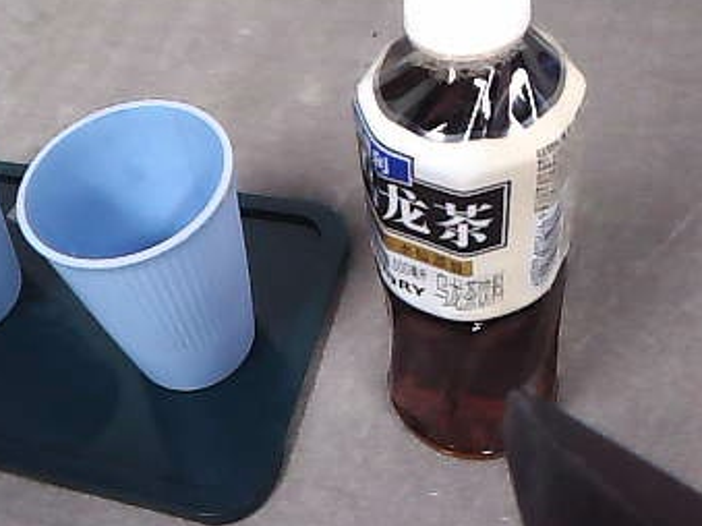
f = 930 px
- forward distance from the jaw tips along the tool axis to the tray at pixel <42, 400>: 0.246 metres
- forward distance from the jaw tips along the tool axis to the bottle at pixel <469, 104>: 0.125 metres
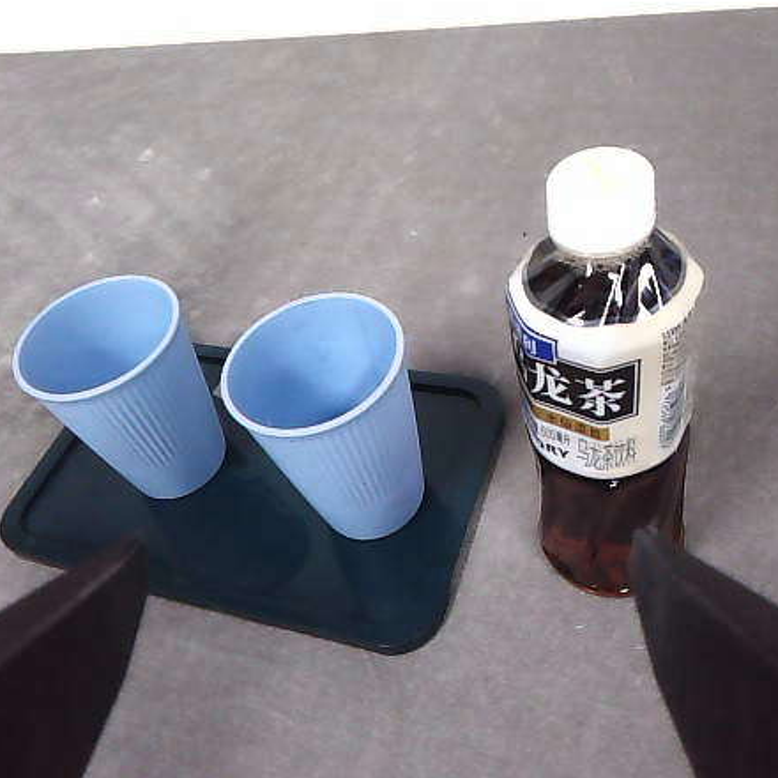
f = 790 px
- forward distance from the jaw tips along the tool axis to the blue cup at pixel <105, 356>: 0.295 metres
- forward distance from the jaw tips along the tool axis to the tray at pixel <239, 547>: 0.246 metres
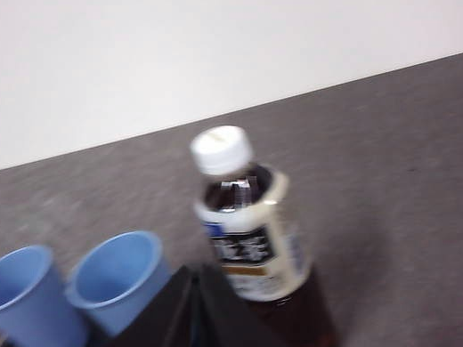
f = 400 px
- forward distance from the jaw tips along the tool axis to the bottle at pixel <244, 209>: 0.110 metres
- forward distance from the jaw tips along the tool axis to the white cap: 0.122 metres
